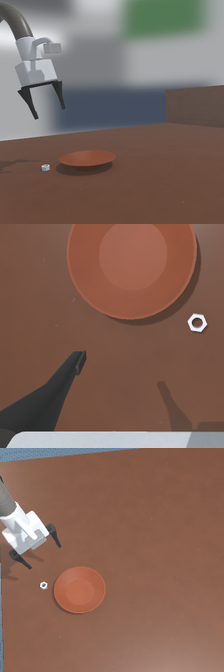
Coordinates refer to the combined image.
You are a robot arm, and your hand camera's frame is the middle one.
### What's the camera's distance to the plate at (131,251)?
Roughly 11.2 inches

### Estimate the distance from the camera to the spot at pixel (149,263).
Roughly 11.1 inches

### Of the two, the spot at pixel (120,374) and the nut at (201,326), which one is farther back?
The spot at pixel (120,374)

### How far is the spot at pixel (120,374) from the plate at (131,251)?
Roughly 6.2 inches

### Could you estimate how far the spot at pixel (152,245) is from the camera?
Roughly 10.9 inches

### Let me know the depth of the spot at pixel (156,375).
Roughly 12.2 inches

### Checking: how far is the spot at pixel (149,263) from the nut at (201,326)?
Roughly 3.8 inches

